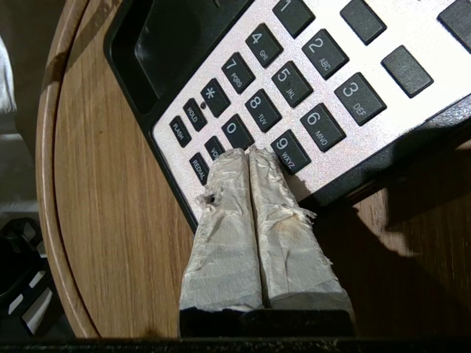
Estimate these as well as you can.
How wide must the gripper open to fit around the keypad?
1.0 cm

